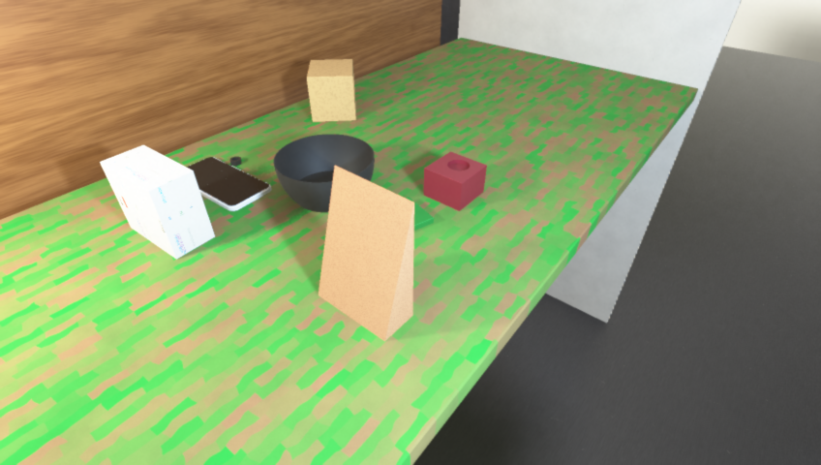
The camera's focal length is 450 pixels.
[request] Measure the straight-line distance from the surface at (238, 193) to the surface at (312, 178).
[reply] 10.7 cm
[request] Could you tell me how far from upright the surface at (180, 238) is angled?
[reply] 0 deg
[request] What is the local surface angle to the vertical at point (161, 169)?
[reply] 90 deg
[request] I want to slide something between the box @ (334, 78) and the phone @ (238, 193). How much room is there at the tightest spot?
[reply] 20.0 cm
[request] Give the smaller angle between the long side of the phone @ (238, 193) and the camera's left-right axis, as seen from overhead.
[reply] 36 deg
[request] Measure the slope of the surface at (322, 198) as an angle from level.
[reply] 76 deg
